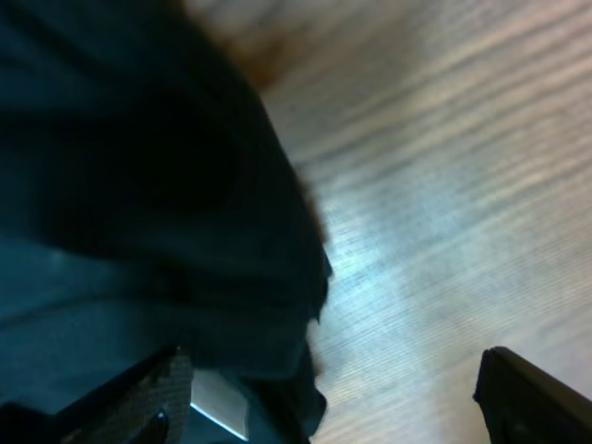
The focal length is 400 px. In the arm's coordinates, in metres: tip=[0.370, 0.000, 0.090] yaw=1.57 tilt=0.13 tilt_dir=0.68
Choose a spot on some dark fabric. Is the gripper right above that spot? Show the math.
Dark fabric: at (133, 246)
Spot straight below the gripper: (317, 188)
Offset right in the image ≈ -0.078 m
Offset up in the image ≈ -0.015 m
Image right, in the arm's axes = (cos(yaw), sin(yaw)) = (cos(1.57), sin(1.57)) = (0.001, 1.000)
Image up, in the arm's axes = (-sin(yaw), cos(yaw)) = (-1.000, 0.001)
Move = offset right × image right + offset up × image up = -0.078 × (0.001, 1.000) + (-0.015) × (-1.000, 0.001) = (0.015, -0.078) m
New position = tip + move = (0.370, 0.000) + (0.015, -0.078) = (0.385, -0.078) m
Distance to move = √(0.015² + (-0.078)²) = 0.079 m
Lined up (within 0.02 m)? 0.079 ≥ 0.02, so no
